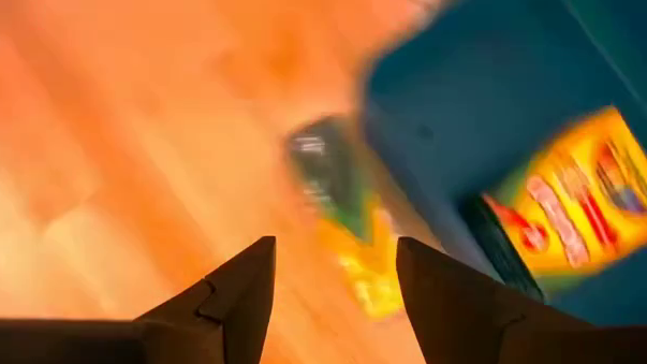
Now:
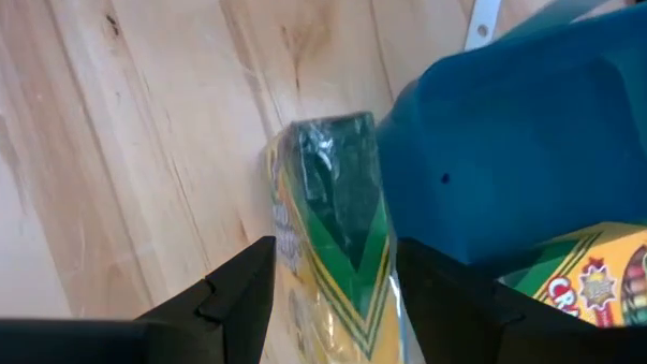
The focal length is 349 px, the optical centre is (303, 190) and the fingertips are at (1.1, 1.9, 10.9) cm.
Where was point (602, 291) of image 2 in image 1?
[579, 182]
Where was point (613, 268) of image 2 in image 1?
[583, 161]
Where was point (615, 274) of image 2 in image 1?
[587, 165]
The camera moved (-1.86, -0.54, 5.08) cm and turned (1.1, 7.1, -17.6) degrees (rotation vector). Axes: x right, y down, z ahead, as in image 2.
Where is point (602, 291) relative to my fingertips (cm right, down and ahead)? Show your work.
Same point in image 1: (579, 182)
Lens distortion: small
Without the rotation = (579, 182) rotated by (-1.1, -7.1, 17.6) degrees = (505, 260)
Disparity in x = 505 - 602 = -97 px
Pixels from centre = 505 - 303 = 202 px
Depth = (focal length * move right - pixels from centre * move ahead) / disparity = (349 * (-1.86) - 202 * 5.08) / (-97) = (-649.14 - 1026.16) / (-97) = -1675.3 / (-97) = 17.3 cm
Right of the camera: about 15.0 cm
Down from the camera: about 5.1 cm
Offset = (right, down, depth) - fingertips = (15.0, 5.1, 17.3) - (1.1, 1.9, 10.9) = (13.9, 3.2, 6.4) cm
Would the fingertips close on that exact spot? no
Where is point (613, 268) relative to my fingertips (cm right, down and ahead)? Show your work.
Same point in image 1: (583, 161)
Lens distortion: small
Without the rotation = (583, 161) rotated by (-1.1, -7.1, 17.6) degrees = (514, 242)
Disparity in x = 514 - 613 = -99 px
Pixels from centre = 514 - 303 = 211 px
Depth = (focal length * move right - pixels from centre * move ahead) / disparity = (349 * (-1.86) - 211 * 5.08) / (-99) = (-649.14 - 1071.88) / (-99) = -1721.02 / (-99) = 17.4 cm
Right of the camera: about 15.6 cm
Down from the camera: about 4.0 cm
Offset = (right, down, depth) - fingertips = (15.6, 4.0, 17.4) - (1.1, 1.9, 10.9) = (14.5, 2.1, 6.5) cm
Would the fingertips close on that exact spot? no
